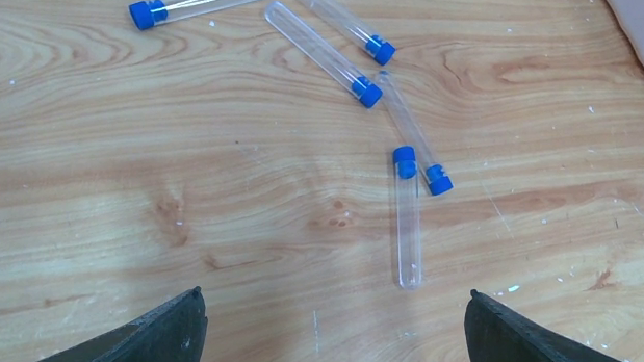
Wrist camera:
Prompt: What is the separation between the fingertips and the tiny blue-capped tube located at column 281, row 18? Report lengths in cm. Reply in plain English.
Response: 20.1 centimeters from the fingertips.

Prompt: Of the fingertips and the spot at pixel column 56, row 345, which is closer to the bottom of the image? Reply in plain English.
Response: The spot at pixel column 56, row 345 is closer to the bottom edge than the fingertips.

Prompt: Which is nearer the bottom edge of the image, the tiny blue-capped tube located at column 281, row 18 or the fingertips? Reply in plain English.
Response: The fingertips are nearer the bottom of the image than the tiny blue-capped tube located at column 281, row 18.

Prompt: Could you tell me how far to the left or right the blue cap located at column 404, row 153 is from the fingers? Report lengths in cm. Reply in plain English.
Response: 3.9 centimeters to the right, more or less.

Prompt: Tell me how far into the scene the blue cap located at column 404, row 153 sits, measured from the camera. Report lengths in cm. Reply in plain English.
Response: 26.8 centimeters or so.

